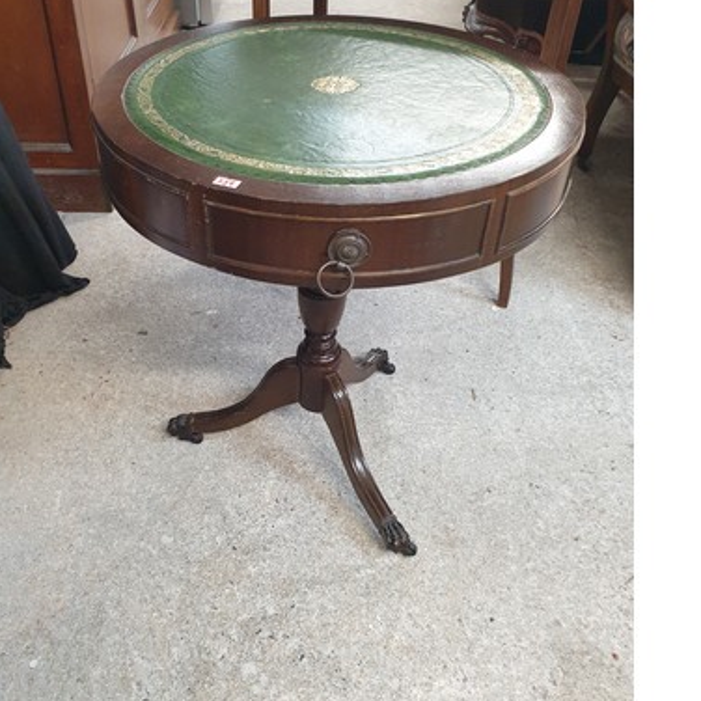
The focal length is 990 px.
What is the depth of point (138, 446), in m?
1.341
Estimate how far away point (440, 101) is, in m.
1.044
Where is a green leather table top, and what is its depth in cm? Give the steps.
Pixel: (336, 103)
Opposite edges: (123, 99), (549, 107)
Size in the image = sqrt((549 - 123)**2 + (107 - 99)**2) = 426 px
Actual size ~ 44.9 cm
Distance from the camera = focal length * actual size / size in the image = 990 * 44.9 / 426 = 104.3 cm
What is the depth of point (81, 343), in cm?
151.0
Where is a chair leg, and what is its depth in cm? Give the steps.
Pixel: (597, 110)
Opposite edges: (582, 163), (610, 66)
Size in the image = sqrt((610 - 582)**2 + (163 - 66)**2) = 101 px
Actual size ~ 19.0 cm
Distance from the camera = focal length * actual size / size in the image = 990 * 19.0 / 101 = 186.2 cm
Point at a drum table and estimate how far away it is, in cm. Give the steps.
Pixel: (332, 178)
Opposite edges: (109, 189), (571, 163)
Size in the image = sqrt((571 - 109)**2 + (189 - 163)**2) = 463 px
Actual size ~ 46.3 cm
Distance from the camera = focal length * actual size / size in the image = 990 * 46.3 / 463 = 99.0 cm
